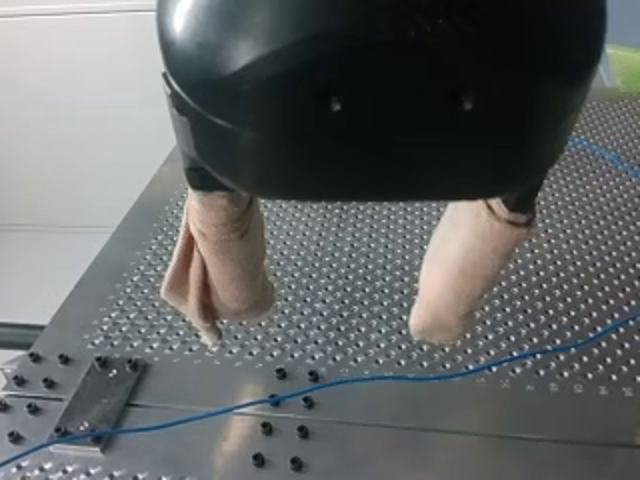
pixel (471, 379) distance to camera	0.531m
pixel (605, 371) distance from lens	0.531m
pixel (483, 381) camera depth	0.529m
depth diff pixel (331, 261) - pixel (523, 377)	0.153m
range to pixel (625, 237)	0.687m
pixel (63, 451) camera range	0.494m
